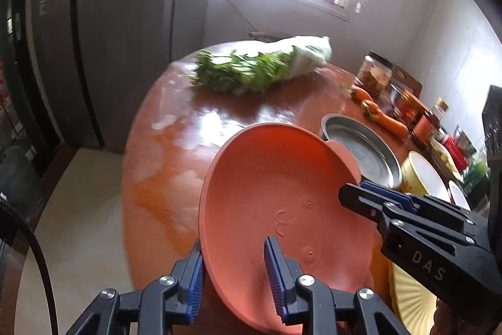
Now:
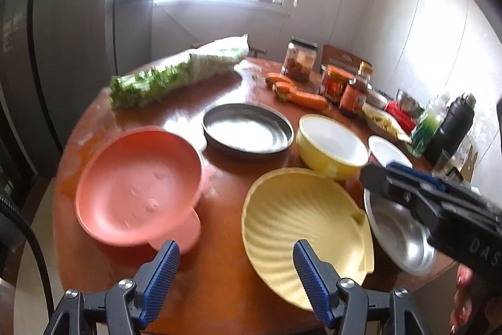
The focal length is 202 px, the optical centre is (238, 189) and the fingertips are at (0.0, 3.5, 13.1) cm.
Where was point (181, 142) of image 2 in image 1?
[331, 155]
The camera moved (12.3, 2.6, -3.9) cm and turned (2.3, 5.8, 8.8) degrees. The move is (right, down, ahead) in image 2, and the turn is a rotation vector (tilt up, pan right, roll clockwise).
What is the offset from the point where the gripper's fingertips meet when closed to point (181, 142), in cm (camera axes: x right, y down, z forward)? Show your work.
Same point in image 1: (331, 155)
Lens distortion: small
Without the rotation = (331, 155) rotated by (-2.3, -5.8, -8.8) degrees = (301, 153)
Parallax in x = 301 - 181 = 120 px
Pixels from centre = 301 - 238 = 63 px
Depth = (focal length × move right - pixels from centre × move ahead) / parallax = (202 × 12.3 - 63 × (-3.9)) / 120 = (2484.6 - (-245.7)) / 120 = 2730.3 / 120 = 22.8 cm
Right of the camera ≈ -6.7 cm
Down from the camera ≈ -5.6 cm
Offset = (right, down, depth) - fingertips = (-6.7, -5.6, 22.8) - (0.0, 3.5, 13.1) = (-6.7, -9.1, 9.7) cm
Would closing now pinch that exact spot? no
